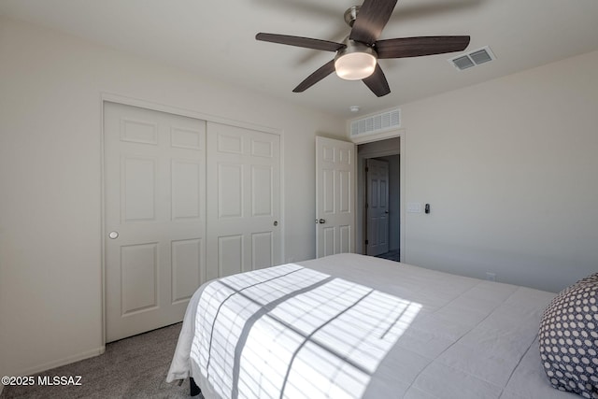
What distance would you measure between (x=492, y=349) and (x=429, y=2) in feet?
6.37

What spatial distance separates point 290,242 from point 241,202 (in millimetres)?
857

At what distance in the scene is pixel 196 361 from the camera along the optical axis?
1.44m

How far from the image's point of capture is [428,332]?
1.02m

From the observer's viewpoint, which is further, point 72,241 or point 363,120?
point 363,120

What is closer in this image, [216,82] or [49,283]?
[49,283]

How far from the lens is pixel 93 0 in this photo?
5.42 ft

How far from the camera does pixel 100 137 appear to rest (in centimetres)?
210

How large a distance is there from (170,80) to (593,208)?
3.97 meters

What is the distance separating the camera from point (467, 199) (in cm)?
291

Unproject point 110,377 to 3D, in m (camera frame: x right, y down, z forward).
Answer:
(-1.30, 1.23, 1.78)

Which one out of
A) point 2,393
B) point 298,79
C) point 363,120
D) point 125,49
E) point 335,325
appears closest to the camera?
point 335,325

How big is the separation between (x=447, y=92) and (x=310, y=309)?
3.06 meters

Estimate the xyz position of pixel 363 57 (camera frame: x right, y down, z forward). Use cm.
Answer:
(39, -87, 158)

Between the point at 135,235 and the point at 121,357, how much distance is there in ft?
3.21

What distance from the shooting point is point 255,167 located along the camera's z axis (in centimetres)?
311

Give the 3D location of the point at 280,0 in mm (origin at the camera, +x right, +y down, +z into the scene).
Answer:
(-116, -1270, 1646)

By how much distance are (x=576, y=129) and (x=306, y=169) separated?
2.69 meters

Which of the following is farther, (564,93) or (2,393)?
(564,93)

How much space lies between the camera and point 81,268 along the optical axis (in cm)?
203

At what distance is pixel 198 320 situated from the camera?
1456mm

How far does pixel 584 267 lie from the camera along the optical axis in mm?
2252

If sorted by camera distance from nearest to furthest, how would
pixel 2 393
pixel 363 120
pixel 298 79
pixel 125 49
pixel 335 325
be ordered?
pixel 335 325 < pixel 2 393 < pixel 125 49 < pixel 298 79 < pixel 363 120
